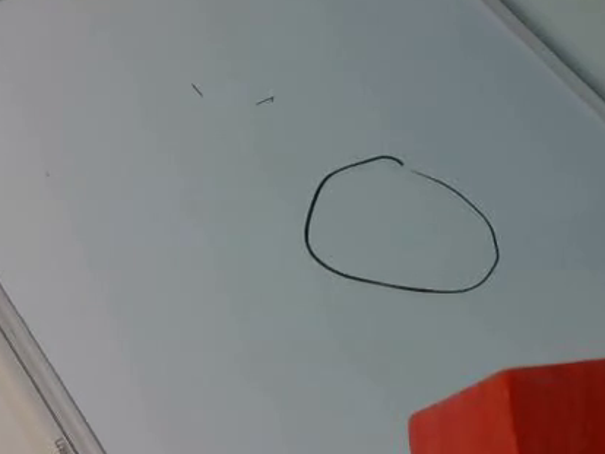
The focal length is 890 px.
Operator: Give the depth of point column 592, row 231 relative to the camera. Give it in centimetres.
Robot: 50.9 centimetres
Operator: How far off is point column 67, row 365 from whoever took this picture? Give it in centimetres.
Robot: 42.5 centimetres
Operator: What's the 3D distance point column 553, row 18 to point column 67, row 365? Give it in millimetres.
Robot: 407 millimetres
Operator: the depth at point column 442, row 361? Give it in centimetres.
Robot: 44.5 centimetres
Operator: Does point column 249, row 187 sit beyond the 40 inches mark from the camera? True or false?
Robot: false
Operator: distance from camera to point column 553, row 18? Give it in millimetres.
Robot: 627 millimetres
